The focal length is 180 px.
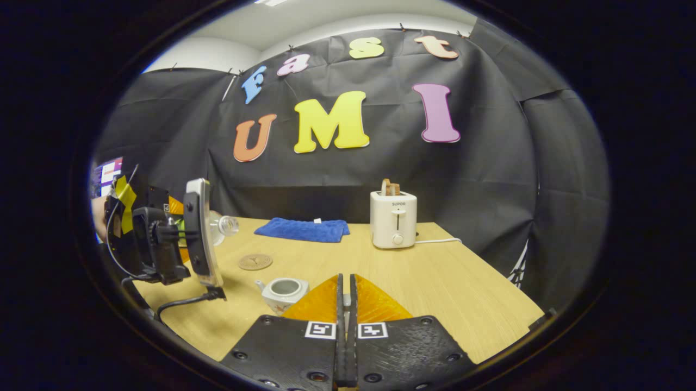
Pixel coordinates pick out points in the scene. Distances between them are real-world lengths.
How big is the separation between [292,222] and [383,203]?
40.8cm

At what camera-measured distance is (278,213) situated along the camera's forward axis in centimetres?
79.4

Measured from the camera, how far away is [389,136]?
2.046ft

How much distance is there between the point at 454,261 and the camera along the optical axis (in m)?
0.338

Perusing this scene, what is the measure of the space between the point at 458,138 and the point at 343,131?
0.470 meters

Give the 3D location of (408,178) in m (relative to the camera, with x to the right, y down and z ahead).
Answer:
(0.224, -0.099, 0.636)

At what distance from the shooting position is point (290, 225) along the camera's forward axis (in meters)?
0.650

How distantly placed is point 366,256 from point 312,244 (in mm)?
180

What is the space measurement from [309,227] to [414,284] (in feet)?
1.495

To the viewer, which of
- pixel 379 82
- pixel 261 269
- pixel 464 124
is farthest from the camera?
pixel 379 82

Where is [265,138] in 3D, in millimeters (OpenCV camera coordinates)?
(-457, -378, 790)

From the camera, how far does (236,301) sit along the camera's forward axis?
0.200m

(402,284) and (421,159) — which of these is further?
(421,159)

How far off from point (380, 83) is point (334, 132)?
0.354 metres

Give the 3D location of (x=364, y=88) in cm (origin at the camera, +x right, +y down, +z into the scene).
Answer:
(6.1, -58.1, 63.2)

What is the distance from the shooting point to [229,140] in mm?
864

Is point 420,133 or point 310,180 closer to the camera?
point 420,133

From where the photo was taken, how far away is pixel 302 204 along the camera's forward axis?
29.89 inches

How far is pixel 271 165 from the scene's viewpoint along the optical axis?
30.74 inches

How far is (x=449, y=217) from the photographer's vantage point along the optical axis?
621mm

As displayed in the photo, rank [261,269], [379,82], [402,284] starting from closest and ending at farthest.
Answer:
[402,284] → [261,269] → [379,82]

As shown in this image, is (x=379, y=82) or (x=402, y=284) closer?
(x=402, y=284)

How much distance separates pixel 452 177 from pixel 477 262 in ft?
1.303
